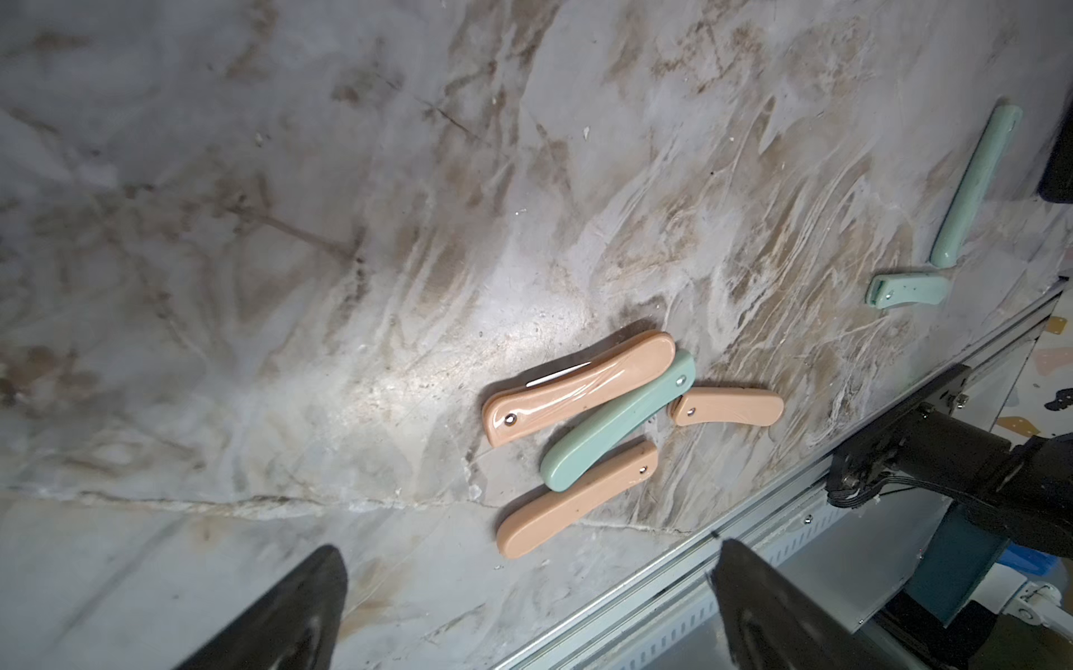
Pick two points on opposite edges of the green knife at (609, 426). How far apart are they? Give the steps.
Real span ≈ 9.5 cm
Endpoints: (544, 480), (693, 358)
Span in pixels = √((693 - 544)² + (480 - 358)²) = 193 px
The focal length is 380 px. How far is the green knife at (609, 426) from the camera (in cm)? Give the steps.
Depth = focal length × real span / span in pixels = 380 × 9.5 / 193 = 18.7 cm
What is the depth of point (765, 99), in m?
0.165
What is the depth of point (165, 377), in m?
0.112
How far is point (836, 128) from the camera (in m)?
0.190
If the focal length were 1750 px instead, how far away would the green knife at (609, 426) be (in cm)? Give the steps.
Depth = focal length × real span / span in pixels = 1750 × 9.5 / 193 = 86.1 cm
